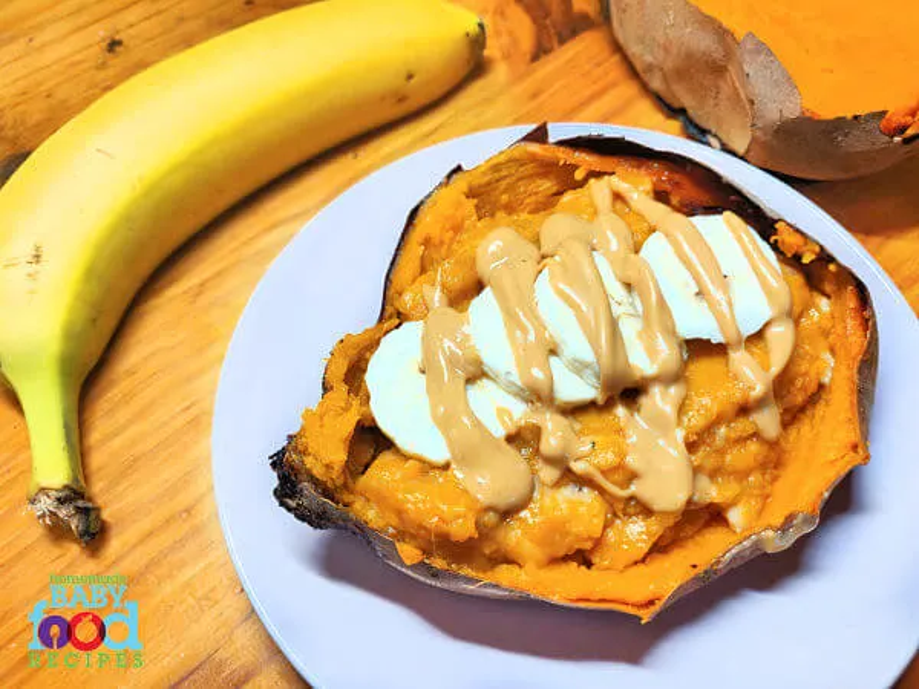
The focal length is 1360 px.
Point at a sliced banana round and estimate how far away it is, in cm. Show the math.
Location: (414, 403)
Endpoints: (368, 369), (504, 435)
Apparent size = √((504 − 368)² + (435 − 369)²) = 151 px
Real size ≈ 3.4 cm
Distance = focal length × real size ÷ apparent size = 1360 × 3.4 ÷ 151 = 30.6 cm
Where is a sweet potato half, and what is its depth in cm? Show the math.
Location: (598, 525)
Endpoints: (271, 461), (873, 369)
Apparent size = √((873 − 271)² + (461 − 369)²) = 609 px
Real size ≈ 13.7 cm
Distance = focal length × real size ÷ apparent size = 1360 × 13.7 ÷ 609 = 30.6 cm
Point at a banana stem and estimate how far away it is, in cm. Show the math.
Location: (57, 453)
Endpoints: (43, 369), (80, 539)
Apparent size = √((80 − 43)² + (539 − 369)²) = 174 px
Real size ≈ 4.5 cm
Distance = focal length × real size ÷ apparent size = 1360 × 4.5 ÷ 174 = 35.2 cm
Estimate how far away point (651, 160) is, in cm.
33.6
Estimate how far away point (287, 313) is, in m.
0.36
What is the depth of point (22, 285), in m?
0.36
